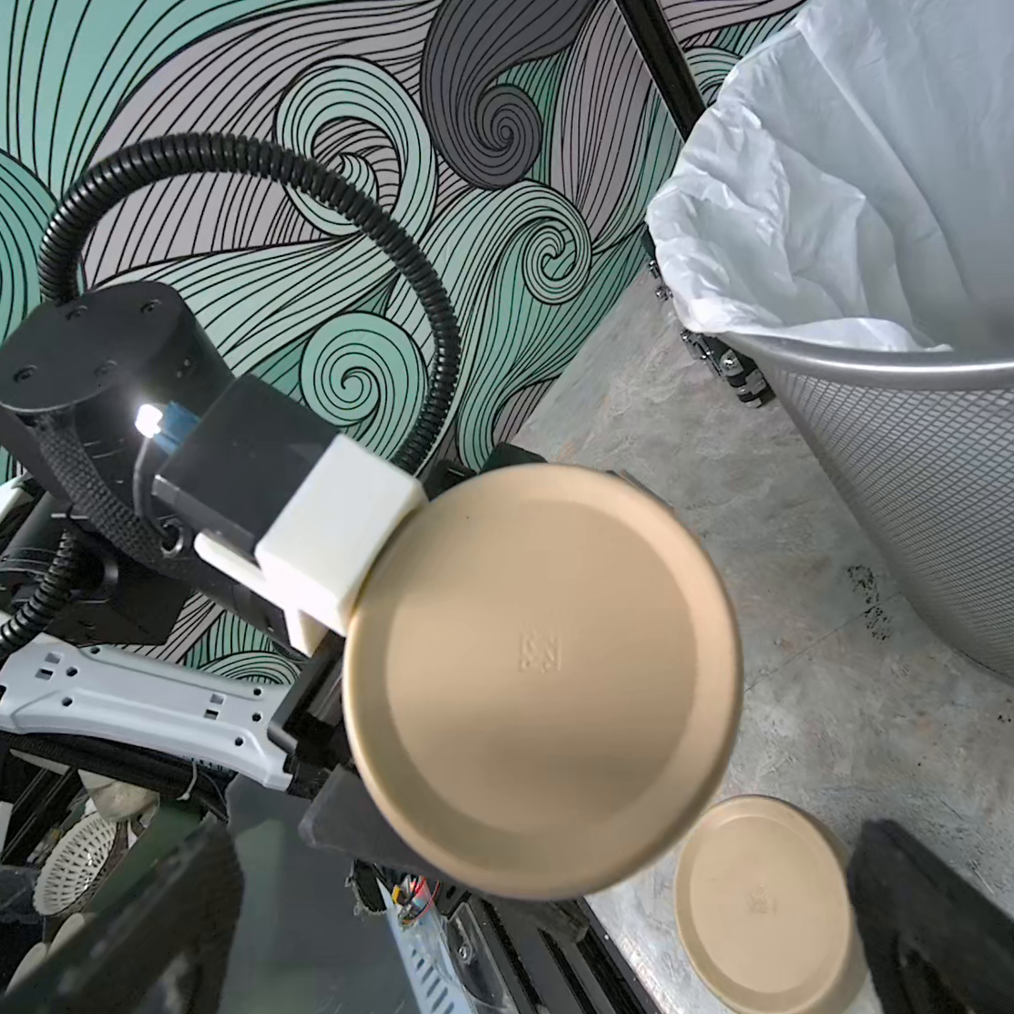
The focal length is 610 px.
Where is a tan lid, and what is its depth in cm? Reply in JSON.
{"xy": [539, 663], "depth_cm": 12.0}
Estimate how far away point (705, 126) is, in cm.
28.2
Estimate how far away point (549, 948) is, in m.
0.422
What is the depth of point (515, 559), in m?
0.126
